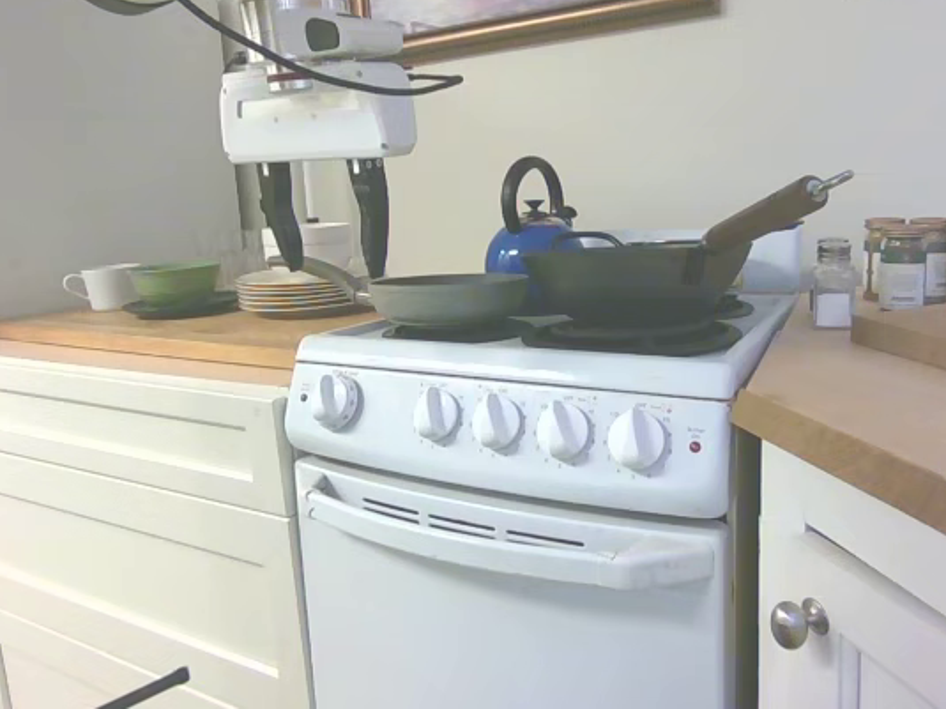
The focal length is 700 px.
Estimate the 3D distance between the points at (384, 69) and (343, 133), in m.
0.061
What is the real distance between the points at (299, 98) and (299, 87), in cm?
0.9
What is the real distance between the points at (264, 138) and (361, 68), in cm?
13.5
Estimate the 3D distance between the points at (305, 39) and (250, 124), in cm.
11.5
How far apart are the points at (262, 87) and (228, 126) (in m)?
0.059
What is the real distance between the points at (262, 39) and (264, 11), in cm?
2.1
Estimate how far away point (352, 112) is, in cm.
54.7
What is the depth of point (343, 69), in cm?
53.2
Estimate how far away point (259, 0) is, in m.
0.536
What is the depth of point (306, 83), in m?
0.566
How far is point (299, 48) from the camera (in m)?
0.536
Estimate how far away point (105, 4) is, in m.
0.530
